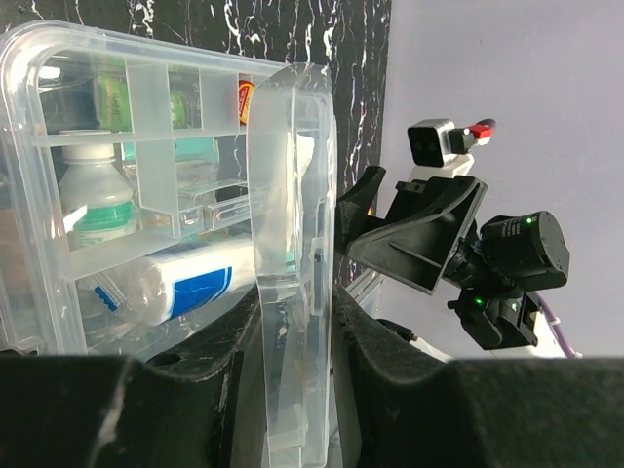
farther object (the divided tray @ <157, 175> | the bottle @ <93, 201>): the divided tray
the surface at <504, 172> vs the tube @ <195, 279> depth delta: 51.5 cm
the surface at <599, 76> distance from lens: 60.6 cm
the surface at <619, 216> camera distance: 64.0 cm
